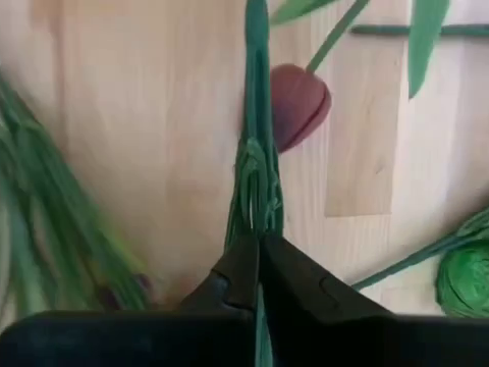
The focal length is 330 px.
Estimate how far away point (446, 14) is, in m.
0.204
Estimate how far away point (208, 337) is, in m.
0.035
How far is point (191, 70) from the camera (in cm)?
16.5
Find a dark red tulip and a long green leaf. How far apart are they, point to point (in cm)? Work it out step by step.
Dark red tulip: pixel (301, 91), depth ≈ 17.9 cm
Long green leaf: pixel (420, 44), depth ≈ 20.1 cm
Offset in the image plane ≈ 8.6 cm
Depth offset = 20.1 − 17.9 = 2.2 cm
Total distance = √(offset in the image plane² + depth offset²) = √(8.6² + 2.2²) = 8.9 cm
